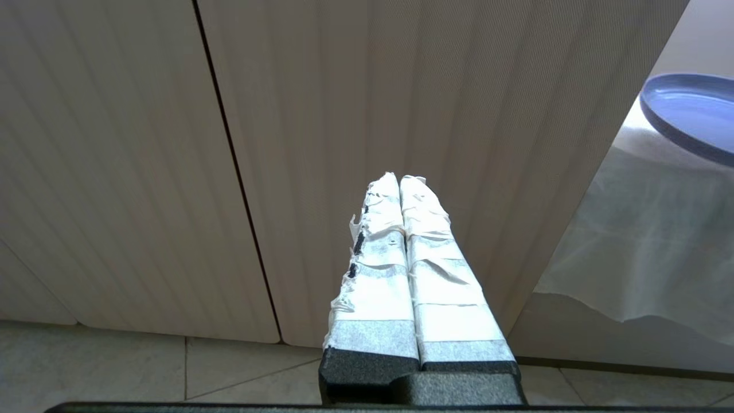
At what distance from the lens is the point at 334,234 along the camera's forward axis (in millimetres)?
515

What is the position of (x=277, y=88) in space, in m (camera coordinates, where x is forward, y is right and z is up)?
(0.378, -0.089, 0.125)

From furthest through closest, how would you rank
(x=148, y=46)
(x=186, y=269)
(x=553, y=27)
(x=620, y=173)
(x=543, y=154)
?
(x=186, y=269)
(x=620, y=173)
(x=543, y=154)
(x=148, y=46)
(x=553, y=27)

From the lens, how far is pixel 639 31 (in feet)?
1.058

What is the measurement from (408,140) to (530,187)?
0.158 meters

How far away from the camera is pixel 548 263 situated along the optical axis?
21.01 inches

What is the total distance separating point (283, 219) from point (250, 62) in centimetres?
20.8

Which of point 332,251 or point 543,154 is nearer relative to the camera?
point 543,154

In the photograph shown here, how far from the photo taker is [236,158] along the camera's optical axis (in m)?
0.438

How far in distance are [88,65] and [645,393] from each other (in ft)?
3.390

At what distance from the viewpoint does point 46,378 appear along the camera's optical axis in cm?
71.3

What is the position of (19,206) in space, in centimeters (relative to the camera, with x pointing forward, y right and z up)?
(51.6, -47.3, 0.9)

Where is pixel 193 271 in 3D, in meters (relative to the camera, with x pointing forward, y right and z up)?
(0.588, -0.269, -0.092)

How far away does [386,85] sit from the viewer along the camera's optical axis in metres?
0.369

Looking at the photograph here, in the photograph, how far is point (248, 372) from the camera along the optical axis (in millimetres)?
725

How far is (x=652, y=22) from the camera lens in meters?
0.317

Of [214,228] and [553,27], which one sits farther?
[214,228]

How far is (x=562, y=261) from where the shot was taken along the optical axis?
53.6 cm

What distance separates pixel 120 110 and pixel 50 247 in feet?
1.034

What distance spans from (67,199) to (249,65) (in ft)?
1.113

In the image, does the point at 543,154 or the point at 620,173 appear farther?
the point at 620,173

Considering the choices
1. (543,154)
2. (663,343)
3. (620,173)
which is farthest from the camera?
(663,343)

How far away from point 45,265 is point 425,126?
63.5 cm
